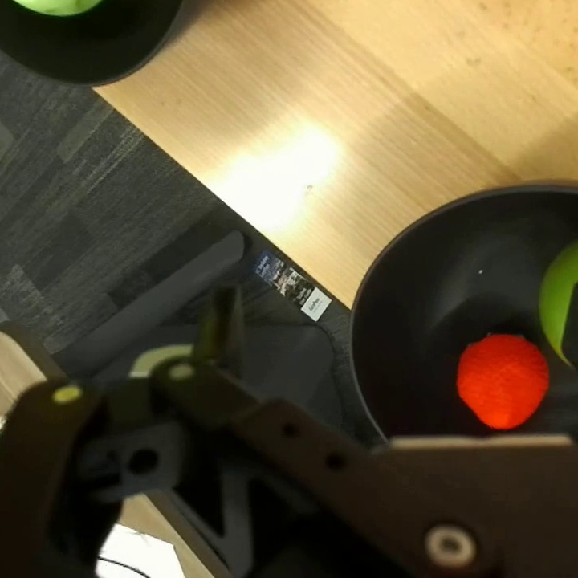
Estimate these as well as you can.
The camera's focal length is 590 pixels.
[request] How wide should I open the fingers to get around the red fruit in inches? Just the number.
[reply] 1.7
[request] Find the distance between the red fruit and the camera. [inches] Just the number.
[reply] 11.4
